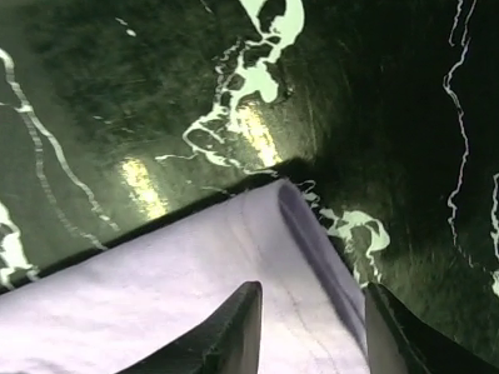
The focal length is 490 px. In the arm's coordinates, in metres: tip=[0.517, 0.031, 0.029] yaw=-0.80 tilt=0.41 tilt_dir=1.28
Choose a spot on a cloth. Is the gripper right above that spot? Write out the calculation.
Cloth: pixel (66, 330)
Where the gripper would land: (319, 274)
Offset right in the picture ≈ -0.108 m
Offset up in the picture ≈ -0.045 m
Picture right, in the arm's axes = (cos(yaw), sin(yaw)) = (cos(-0.80), sin(-0.80)) = (0.697, -0.717)
Picture up, in the arm's axes = (-sin(yaw), cos(yaw)) = (0.717, 0.697)
Move = offset right * picture right + offset up * picture up = -0.108 * (0.697, -0.717) + (-0.045) * (0.717, 0.697) = (-0.108, 0.046) m
Goal = tip + move = (0.517, 0.031) + (-0.108, 0.046) = (0.409, 0.077) m
Distance to move = sqrt((-0.108)^2 + 0.046^2) = 0.117 m
Lined up (within 0.02 m)? 0.117 >= 0.02, so no
